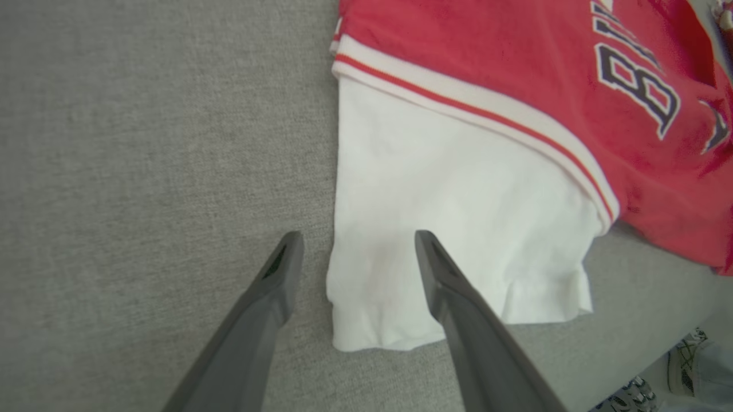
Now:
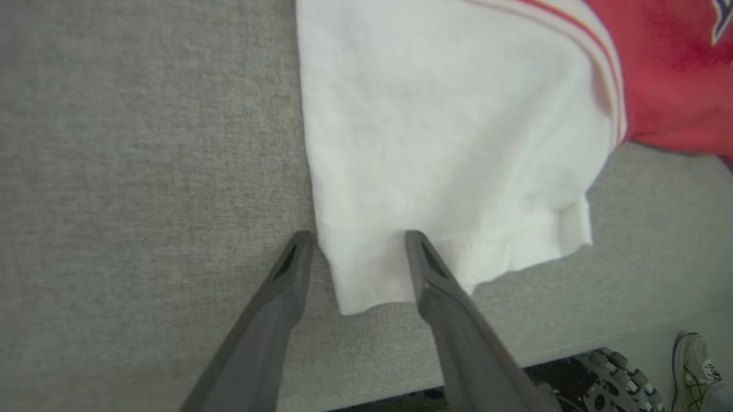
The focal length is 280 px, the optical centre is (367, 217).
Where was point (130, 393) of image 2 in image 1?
out of view
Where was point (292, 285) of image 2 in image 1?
on the gripper
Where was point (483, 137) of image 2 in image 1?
hidden
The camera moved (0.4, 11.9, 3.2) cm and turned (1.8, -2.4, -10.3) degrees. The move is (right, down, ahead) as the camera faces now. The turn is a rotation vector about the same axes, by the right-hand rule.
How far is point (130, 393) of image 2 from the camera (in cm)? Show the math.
In image 1: out of view, so can't triangulate
Estimated depth ~ 8.9 cm
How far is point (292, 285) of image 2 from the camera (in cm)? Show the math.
In image 1: it moves with the camera, so can't triangulate
Estimated depth ~ 7.9 cm
